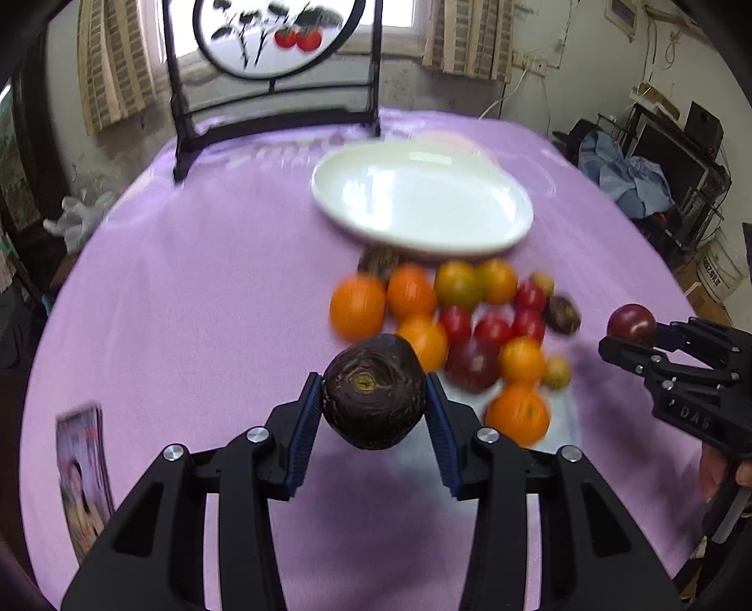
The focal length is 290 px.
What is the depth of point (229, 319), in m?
0.215
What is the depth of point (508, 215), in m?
0.303
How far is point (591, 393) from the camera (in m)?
0.185
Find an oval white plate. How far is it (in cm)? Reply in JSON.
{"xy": [432, 198], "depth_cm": 32.4}
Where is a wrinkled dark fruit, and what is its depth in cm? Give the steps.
Location: (374, 382)
Edges: (326, 421), (421, 369)
Span in the image = sqrt((421 - 326)^2 + (421 - 369)^2) = 108 px
Actual span ≈ 4.2 cm
Distance from the camera = focal length * actual span / span in the image = 290 * 4.2 / 108 = 11.3 cm
